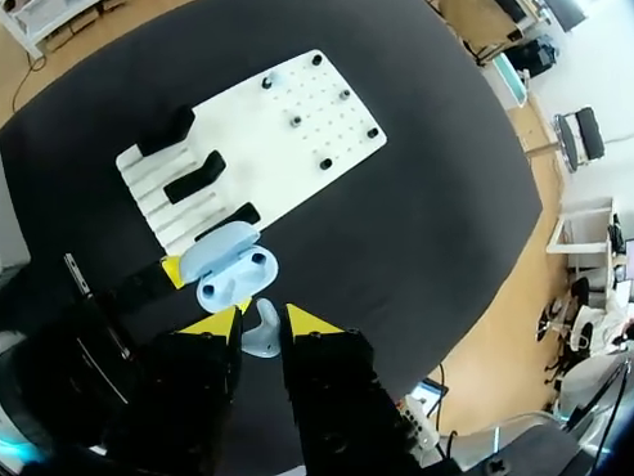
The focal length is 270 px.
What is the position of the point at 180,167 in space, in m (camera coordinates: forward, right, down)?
(0.255, -0.143, -0.073)

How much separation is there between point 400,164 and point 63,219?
435mm

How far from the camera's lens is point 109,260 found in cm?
23.7

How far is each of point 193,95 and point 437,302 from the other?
42.9 cm

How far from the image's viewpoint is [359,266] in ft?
1.071

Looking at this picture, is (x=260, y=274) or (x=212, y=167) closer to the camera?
(x=260, y=274)

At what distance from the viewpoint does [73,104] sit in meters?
0.210

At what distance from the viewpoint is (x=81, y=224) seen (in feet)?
0.735

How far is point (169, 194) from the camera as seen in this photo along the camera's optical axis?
0.754ft

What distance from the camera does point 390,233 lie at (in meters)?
0.340

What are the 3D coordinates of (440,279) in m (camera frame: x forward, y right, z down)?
(0.369, 0.183, 0.064)

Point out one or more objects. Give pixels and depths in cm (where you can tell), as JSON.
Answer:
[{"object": "case", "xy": [225, 274], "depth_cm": 14.4}, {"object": "pale blue earbud", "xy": [259, 332]}]

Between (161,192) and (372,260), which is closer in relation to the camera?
(161,192)

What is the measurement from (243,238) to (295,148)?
0.617 ft

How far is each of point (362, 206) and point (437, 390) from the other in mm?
941

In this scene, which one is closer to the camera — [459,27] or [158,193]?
[158,193]

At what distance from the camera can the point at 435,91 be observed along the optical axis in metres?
0.373

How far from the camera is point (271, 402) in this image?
29.6 centimetres
